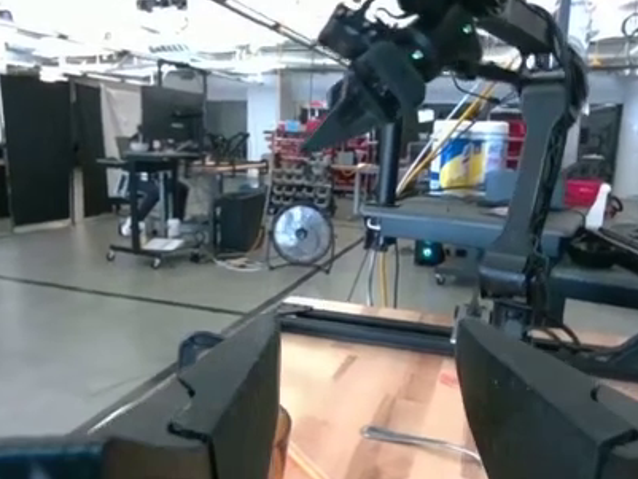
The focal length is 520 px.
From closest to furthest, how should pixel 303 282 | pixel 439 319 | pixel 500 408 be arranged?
pixel 500 408 → pixel 439 319 → pixel 303 282

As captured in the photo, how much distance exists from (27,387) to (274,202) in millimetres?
2625

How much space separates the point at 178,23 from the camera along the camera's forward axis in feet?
16.510

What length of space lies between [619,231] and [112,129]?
471.0 cm

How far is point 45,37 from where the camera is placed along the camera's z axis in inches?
191.38

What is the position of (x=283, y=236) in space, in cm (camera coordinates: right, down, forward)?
(-26.3, -2.2, 389.8)

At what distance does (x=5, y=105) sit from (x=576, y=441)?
5.241 meters

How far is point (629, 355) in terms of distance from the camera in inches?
26.23

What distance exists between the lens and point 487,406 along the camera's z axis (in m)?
0.089

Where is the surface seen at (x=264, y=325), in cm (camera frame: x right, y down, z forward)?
(-1.0, 1.7, 10.0)

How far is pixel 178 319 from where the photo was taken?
2.812 meters

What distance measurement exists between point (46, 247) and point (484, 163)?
400.5cm

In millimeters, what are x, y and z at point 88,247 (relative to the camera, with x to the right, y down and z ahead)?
(-1932, 69, 4336)

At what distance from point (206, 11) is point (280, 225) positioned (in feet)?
8.045

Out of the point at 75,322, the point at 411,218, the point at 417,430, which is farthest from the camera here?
the point at 75,322

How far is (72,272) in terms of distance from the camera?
3657 mm

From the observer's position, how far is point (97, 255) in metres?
4.122

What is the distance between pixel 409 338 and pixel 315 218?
124.39 inches

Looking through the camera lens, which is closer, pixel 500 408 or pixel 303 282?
pixel 500 408

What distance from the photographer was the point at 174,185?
4.262m

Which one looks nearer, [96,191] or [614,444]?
[614,444]

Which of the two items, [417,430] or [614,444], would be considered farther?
[417,430]

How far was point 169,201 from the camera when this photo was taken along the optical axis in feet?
13.935
